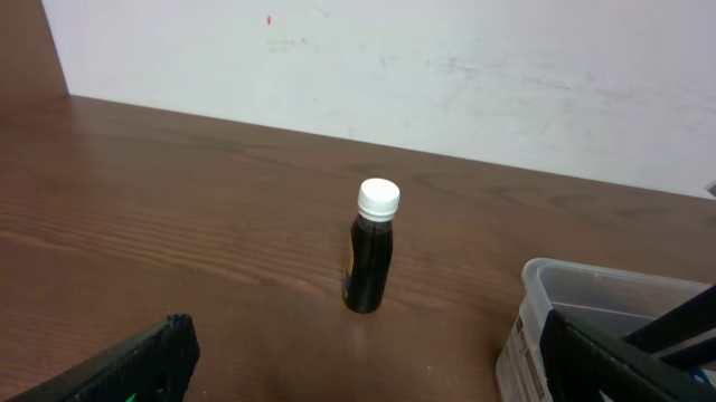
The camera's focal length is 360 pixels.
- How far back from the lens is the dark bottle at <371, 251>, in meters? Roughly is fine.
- 0.28 meters, roughly.
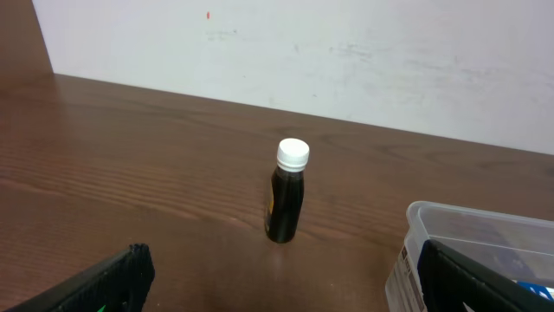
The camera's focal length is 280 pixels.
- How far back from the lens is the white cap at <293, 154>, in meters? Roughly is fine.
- 0.26 meters, roughly.
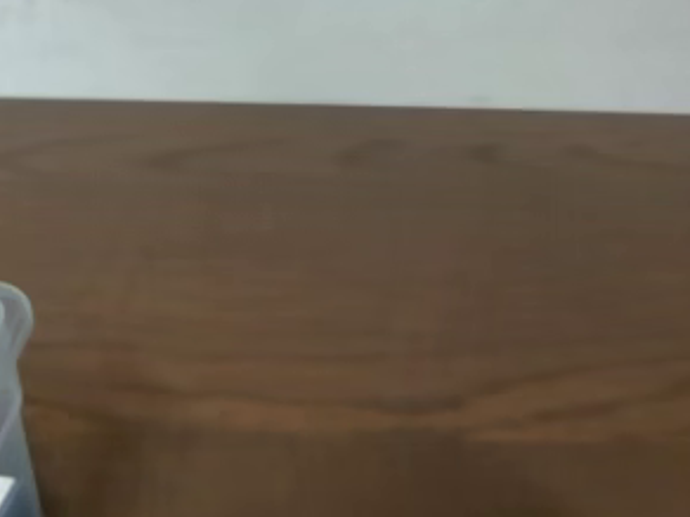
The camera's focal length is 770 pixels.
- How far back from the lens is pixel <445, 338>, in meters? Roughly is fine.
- 0.38 meters, roughly.
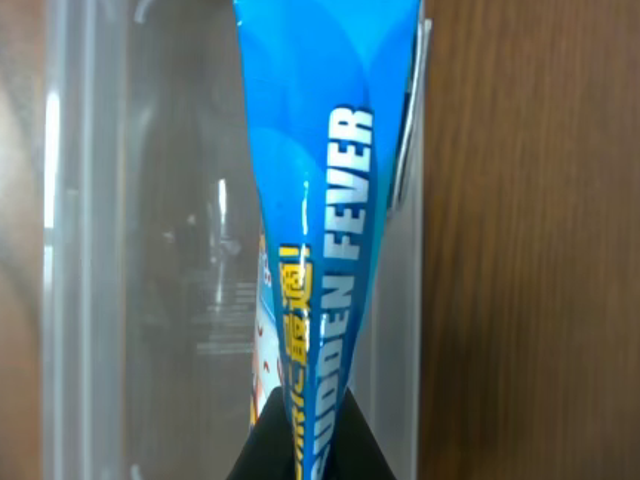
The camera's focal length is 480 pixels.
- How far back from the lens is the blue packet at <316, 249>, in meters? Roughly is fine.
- 0.06 meters, roughly.
